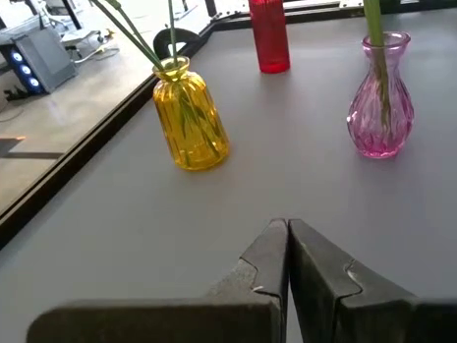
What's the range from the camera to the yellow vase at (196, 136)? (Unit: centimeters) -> 32.8cm
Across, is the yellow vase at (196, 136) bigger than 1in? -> Yes
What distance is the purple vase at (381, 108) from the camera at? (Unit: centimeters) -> 28.1cm
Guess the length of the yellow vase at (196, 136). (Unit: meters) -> 0.116m
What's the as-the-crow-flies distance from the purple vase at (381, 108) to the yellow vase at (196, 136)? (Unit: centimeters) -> 18.0cm
